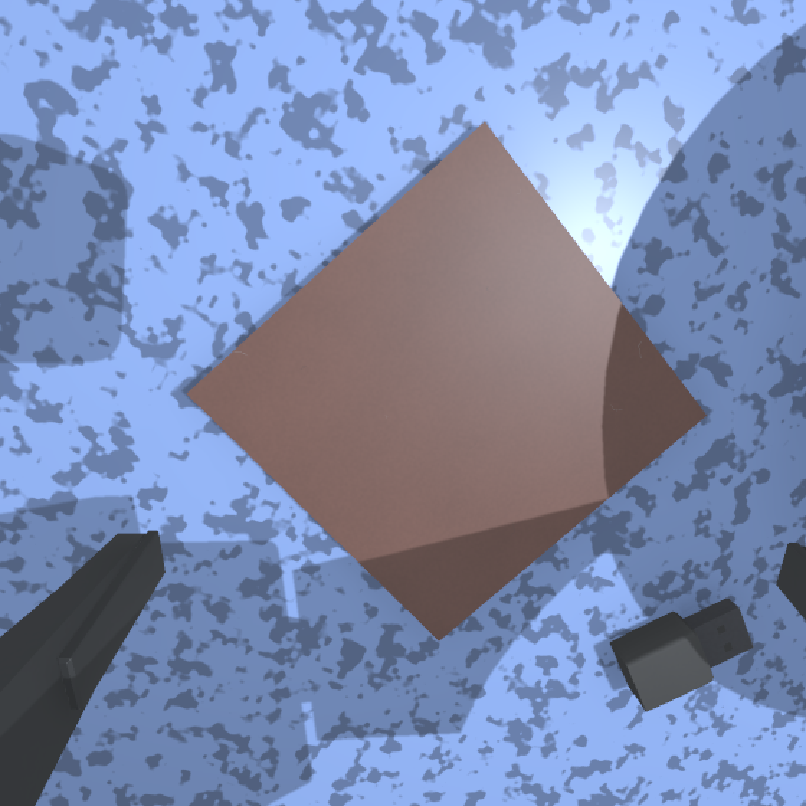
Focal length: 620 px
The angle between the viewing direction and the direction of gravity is 14°.
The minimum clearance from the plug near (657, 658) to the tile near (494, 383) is 0.03 metres.
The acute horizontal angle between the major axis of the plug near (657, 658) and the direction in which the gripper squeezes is 26°.
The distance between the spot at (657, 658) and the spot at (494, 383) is 0.07 metres.
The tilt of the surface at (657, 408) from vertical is 90°.
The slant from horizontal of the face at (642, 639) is 90°.
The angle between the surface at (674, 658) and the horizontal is 0°.
